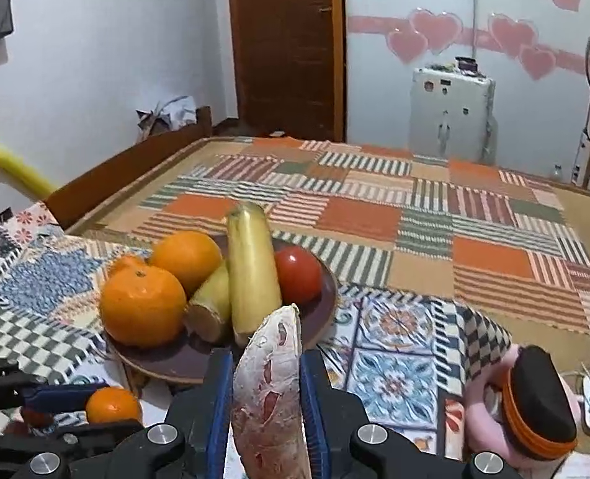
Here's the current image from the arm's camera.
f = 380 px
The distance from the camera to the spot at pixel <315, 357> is 11.3cm.
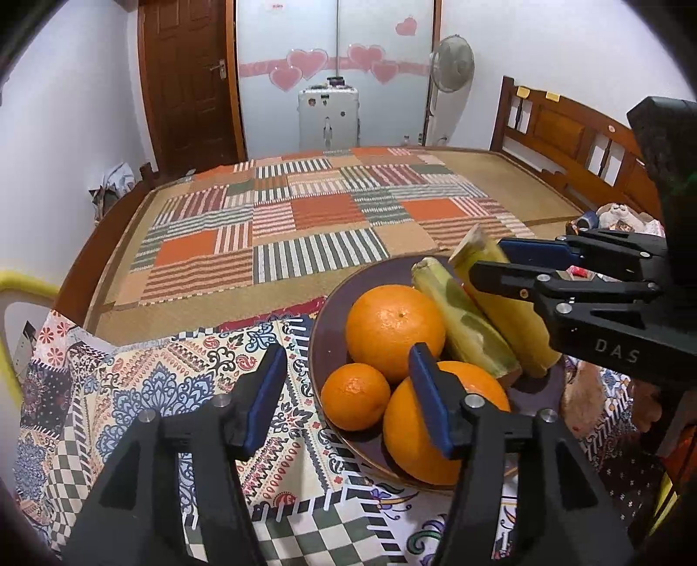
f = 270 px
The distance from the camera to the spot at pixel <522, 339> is 14.1cm.
